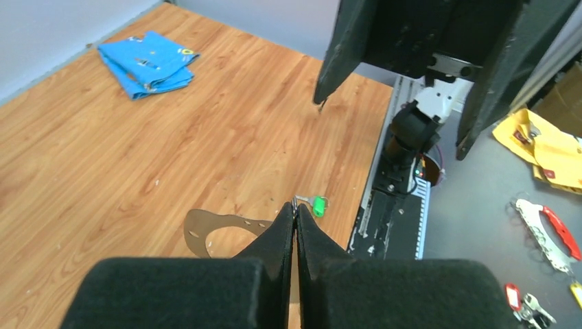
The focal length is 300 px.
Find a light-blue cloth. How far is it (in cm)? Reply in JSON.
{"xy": [146, 61], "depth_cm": 67.1}
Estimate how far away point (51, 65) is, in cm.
64.2
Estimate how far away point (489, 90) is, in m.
0.113
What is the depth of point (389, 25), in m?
0.173
